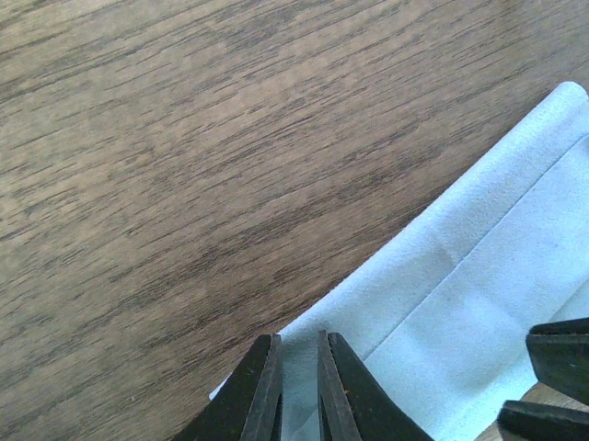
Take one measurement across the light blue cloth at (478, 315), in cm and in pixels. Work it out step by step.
Real size ≈ 5.6 cm
Endpoints: (403, 230), (534, 378)
Apparent size = √((534 − 403)² + (378 − 230)²) = 198 px
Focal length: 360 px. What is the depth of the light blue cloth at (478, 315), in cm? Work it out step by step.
Depth = focal length × real size / apparent size = 360 × 5.6 / 198 = 10.2 cm
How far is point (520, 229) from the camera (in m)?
0.103
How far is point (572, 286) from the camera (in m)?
0.103
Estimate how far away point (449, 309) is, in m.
0.101
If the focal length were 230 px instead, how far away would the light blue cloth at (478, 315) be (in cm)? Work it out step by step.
Depth = focal length × real size / apparent size = 230 × 5.6 / 198 = 6.5 cm
